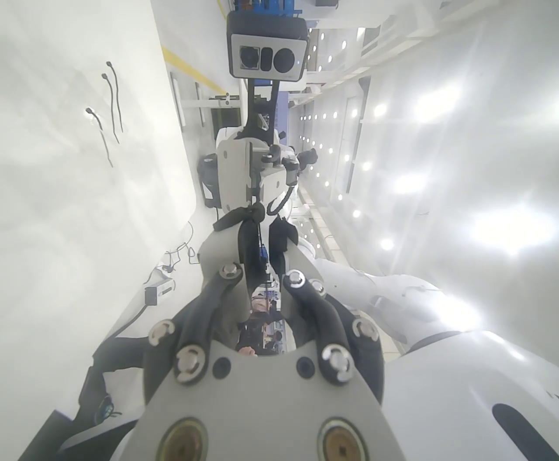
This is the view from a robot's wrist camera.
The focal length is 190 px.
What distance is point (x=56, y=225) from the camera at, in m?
Approximately 0.217 m.
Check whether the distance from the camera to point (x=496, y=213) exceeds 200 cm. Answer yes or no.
Yes.
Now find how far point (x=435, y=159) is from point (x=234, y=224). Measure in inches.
Approximately 195.0 in.
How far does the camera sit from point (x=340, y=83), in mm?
Approximately 5659 mm.
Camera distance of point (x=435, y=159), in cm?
Approximately 368.7 cm.
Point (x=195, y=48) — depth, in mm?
Approximately 2398 mm.
